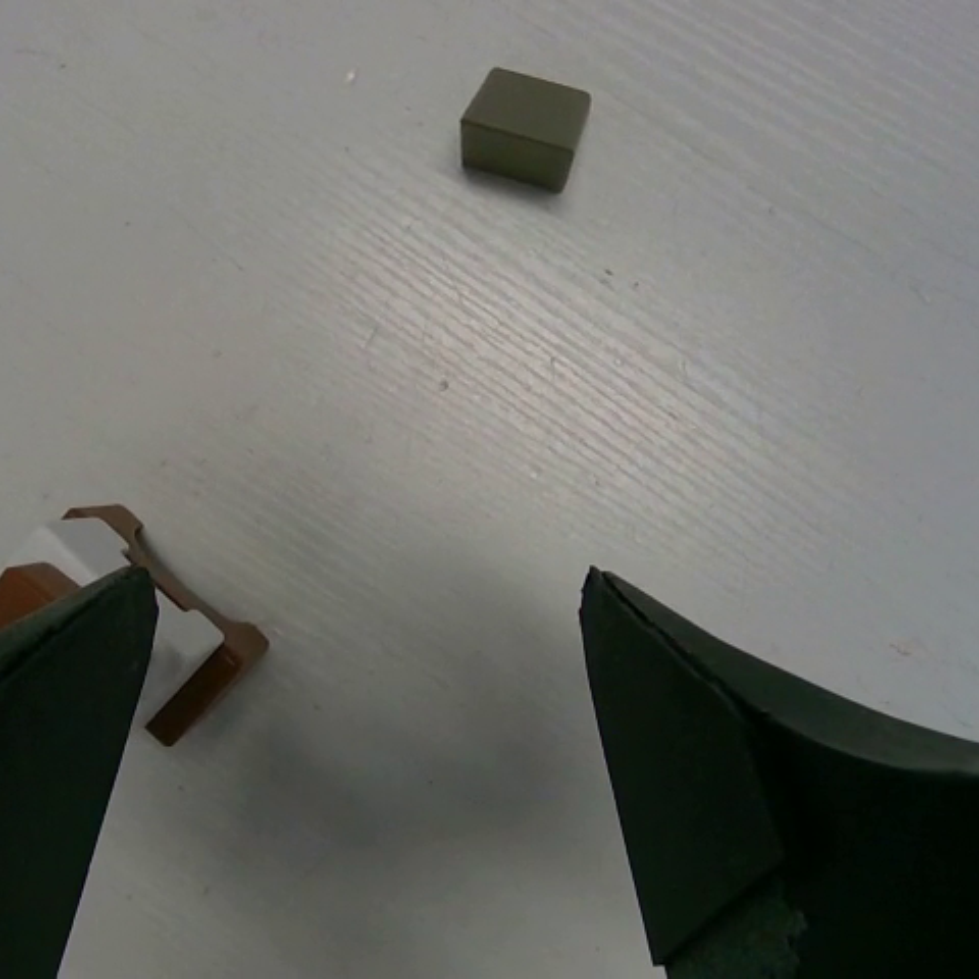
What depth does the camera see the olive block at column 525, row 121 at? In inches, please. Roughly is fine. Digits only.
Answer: 8
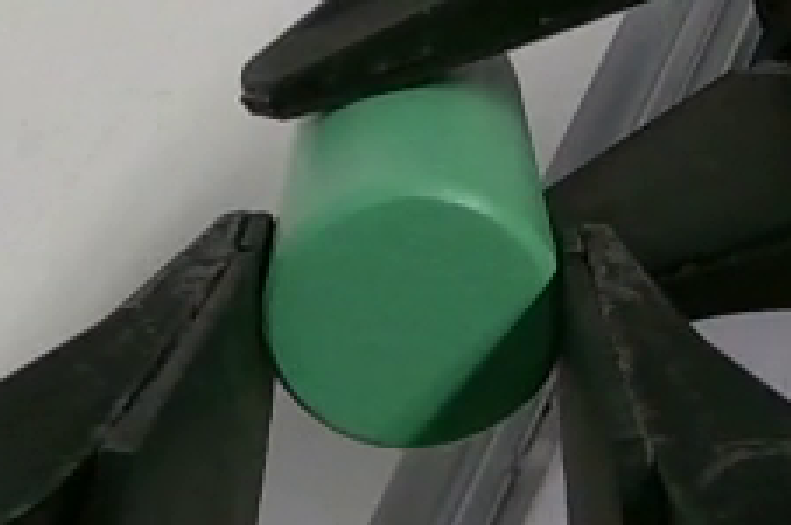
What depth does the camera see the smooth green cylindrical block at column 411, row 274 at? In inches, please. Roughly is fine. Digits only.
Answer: 5
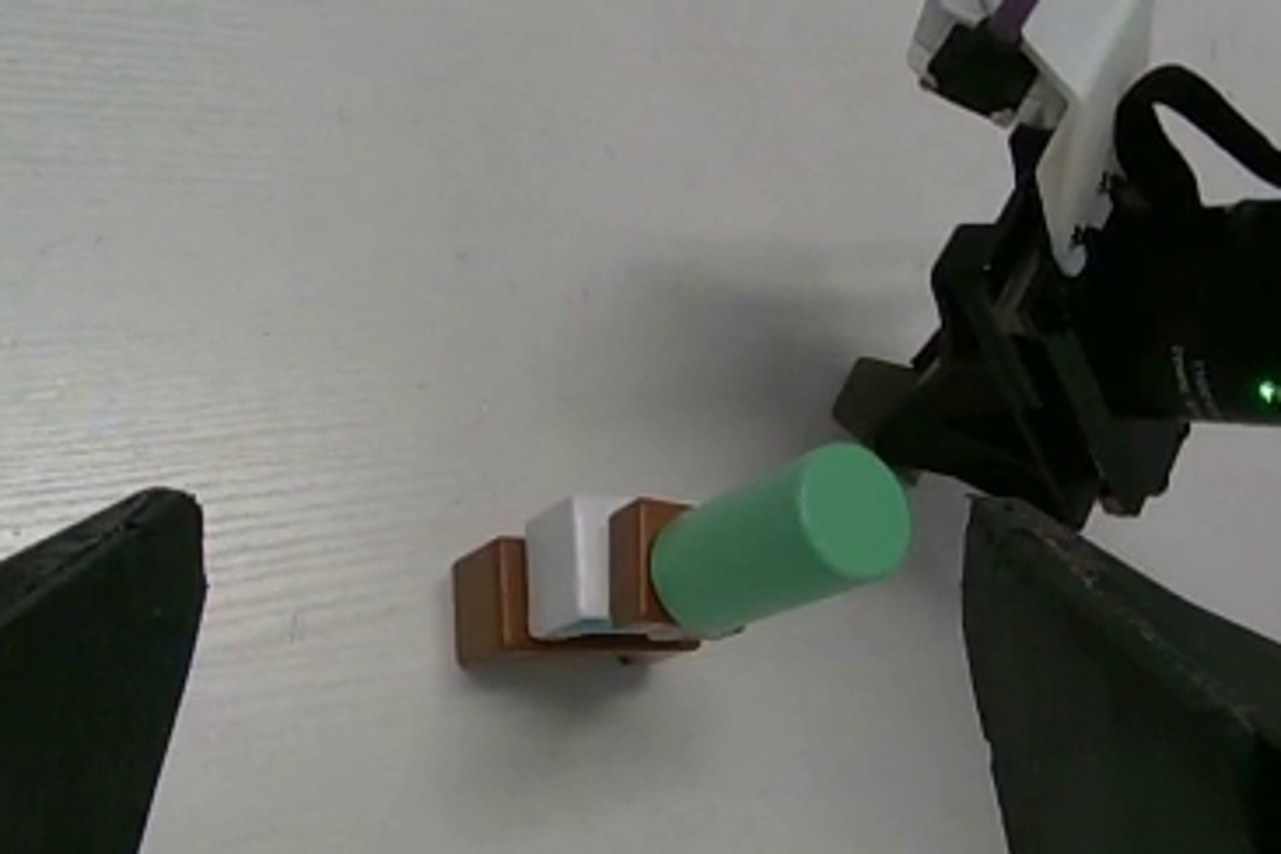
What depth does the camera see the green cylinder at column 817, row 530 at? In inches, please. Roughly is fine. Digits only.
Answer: 11
